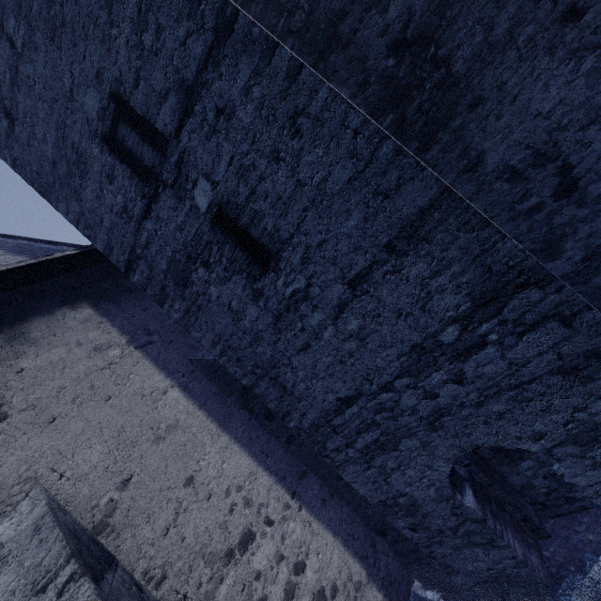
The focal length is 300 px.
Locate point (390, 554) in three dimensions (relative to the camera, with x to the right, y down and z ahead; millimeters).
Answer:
(1408, 3989, 4719)

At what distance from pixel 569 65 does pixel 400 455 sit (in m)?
5.06

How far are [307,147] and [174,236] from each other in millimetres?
1968

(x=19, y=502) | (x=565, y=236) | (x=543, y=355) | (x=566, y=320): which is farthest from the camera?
(x=565, y=236)

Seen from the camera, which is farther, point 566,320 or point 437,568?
point 437,568

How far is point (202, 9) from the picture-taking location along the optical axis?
261 centimetres

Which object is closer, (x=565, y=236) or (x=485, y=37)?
(x=485, y=37)

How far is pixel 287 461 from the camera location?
4730 mm

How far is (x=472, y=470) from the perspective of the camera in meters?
3.94

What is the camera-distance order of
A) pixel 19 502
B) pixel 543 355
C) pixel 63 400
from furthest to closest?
1. pixel 63 400
2. pixel 19 502
3. pixel 543 355

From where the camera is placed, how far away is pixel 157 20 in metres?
2.79

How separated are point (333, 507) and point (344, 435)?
1.72 m

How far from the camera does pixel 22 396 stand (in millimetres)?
3365

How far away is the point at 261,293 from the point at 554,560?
484 centimetres

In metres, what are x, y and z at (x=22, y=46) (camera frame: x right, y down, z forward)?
(-3.22, -2.94, 3.48)

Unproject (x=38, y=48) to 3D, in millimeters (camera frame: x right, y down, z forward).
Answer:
(-2975, -2858, 3406)

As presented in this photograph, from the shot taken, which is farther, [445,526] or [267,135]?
[445,526]

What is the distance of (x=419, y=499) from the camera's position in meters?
3.77

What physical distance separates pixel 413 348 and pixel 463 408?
2.68 ft

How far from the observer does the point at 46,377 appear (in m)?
3.61

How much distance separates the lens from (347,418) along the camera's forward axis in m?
3.71

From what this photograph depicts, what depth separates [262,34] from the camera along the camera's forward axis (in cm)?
251

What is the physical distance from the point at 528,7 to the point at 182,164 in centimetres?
441
